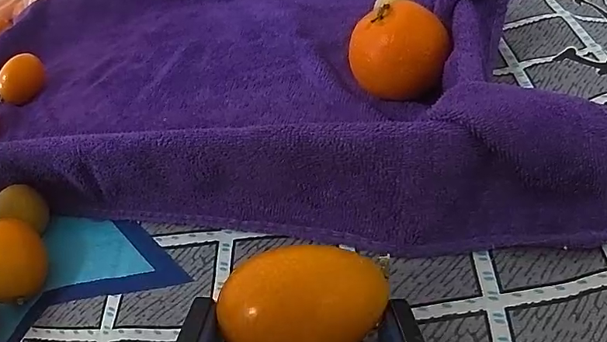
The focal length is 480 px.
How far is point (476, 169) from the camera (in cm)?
13.3
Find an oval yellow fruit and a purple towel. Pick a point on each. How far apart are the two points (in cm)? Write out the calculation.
Oval yellow fruit: at (293, 307), depth ~ 10.2 cm
Purple towel: at (202, 96), depth ~ 23.2 cm
Difference across the image ~ 8.6 cm
Depth difference = 23.2 - 10.2 = 13.0 cm
Total distance = sqrt(difference across the image**2 + depth difference**2) = sqrt(8.6**2 + 13.0**2) = 15.6 cm
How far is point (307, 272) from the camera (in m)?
0.107
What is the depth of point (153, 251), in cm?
17.4
